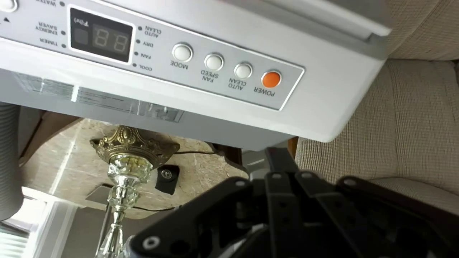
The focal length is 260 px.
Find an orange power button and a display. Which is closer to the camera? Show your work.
Orange power button: pixel (271, 79), depth ≈ 22.5 cm
Display: pixel (102, 35), depth ≈ 18.7 cm
Depths: 18.7 < 22.5
Closer: display
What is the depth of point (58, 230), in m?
1.139
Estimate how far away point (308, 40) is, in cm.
20.7
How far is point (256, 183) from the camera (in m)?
0.132
